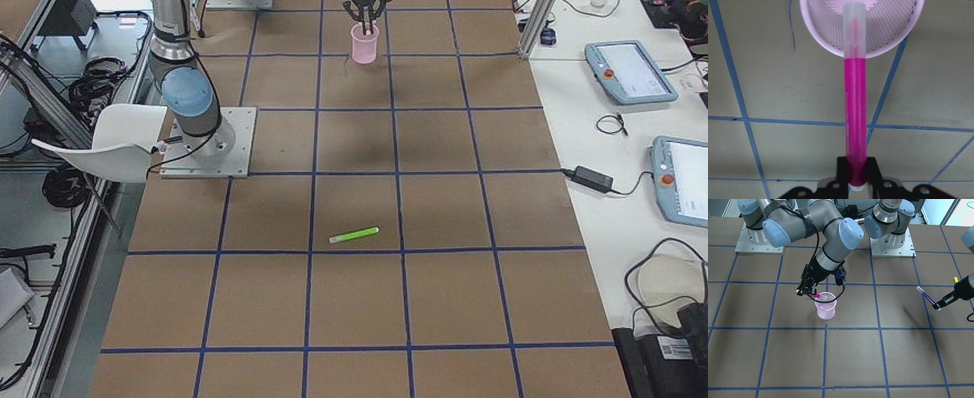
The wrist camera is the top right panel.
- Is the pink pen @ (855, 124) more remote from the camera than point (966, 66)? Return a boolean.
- false
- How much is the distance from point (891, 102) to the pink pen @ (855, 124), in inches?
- I get 8.9 inches.
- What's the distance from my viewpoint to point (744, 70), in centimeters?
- 28.5 centimeters or so.
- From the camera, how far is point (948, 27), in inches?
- That's 10.1 inches.
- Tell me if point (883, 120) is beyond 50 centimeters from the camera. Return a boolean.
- false
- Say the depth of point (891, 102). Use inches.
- 13.6 inches or so.
